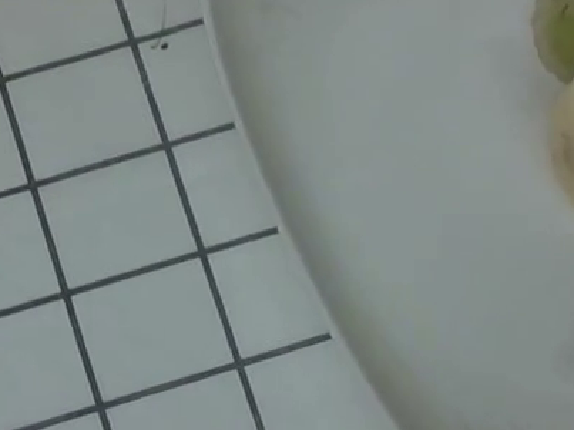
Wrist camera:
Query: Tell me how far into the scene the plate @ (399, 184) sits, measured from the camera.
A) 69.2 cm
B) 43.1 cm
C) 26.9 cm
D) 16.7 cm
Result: B) 43.1 cm
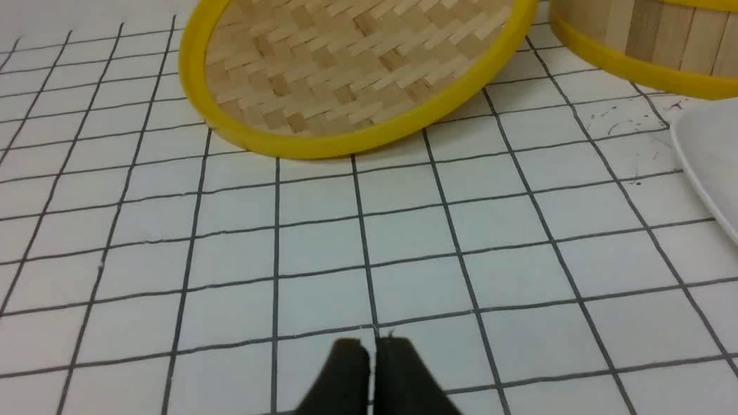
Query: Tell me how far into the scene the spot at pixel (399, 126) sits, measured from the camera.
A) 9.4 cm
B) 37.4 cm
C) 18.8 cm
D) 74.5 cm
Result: B) 37.4 cm
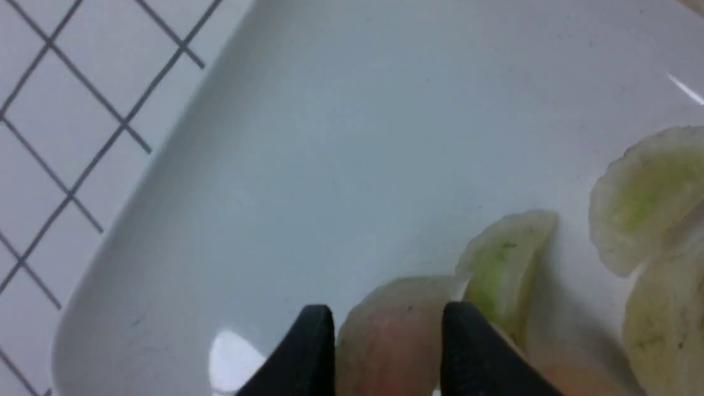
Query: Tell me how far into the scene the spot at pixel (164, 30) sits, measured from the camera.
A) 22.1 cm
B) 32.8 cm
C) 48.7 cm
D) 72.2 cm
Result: A) 22.1 cm
